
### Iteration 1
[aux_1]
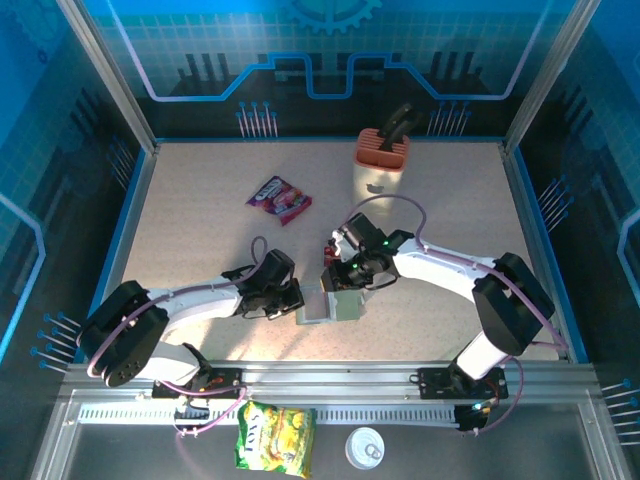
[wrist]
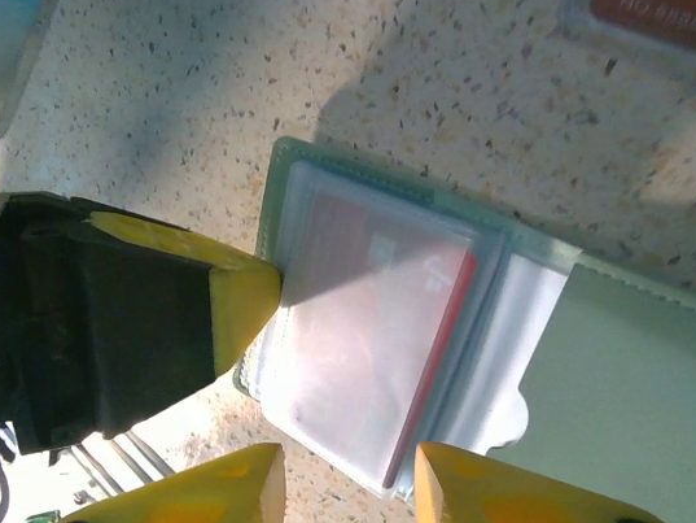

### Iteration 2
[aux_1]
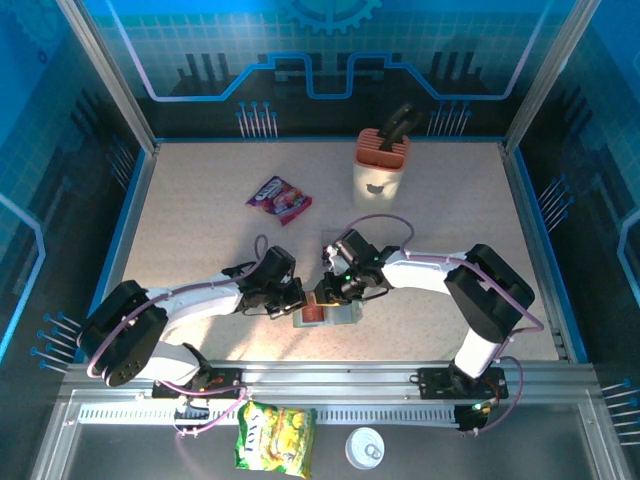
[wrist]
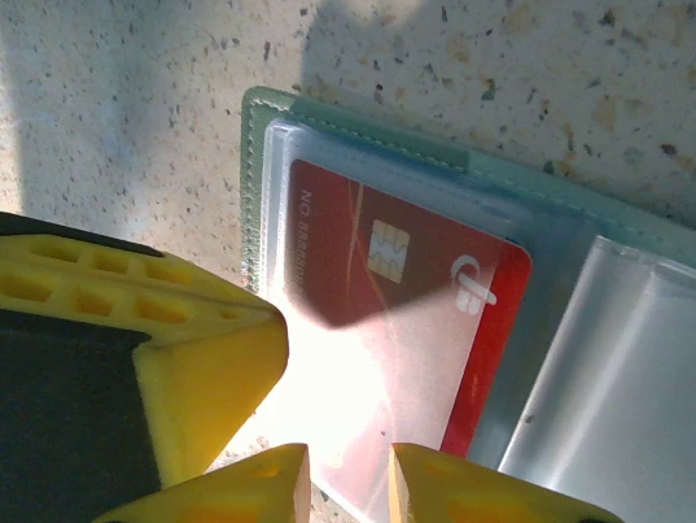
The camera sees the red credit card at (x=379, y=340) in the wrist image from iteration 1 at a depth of 155mm.
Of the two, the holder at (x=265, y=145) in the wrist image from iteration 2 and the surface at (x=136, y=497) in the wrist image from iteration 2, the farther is the holder at (x=265, y=145) in the wrist image from iteration 2.
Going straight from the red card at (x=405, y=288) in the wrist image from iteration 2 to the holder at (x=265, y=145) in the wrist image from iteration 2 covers 51mm.
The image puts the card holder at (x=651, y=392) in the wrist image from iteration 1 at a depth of 122mm.
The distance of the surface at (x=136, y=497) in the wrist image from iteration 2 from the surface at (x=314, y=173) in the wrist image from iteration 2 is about 71mm.
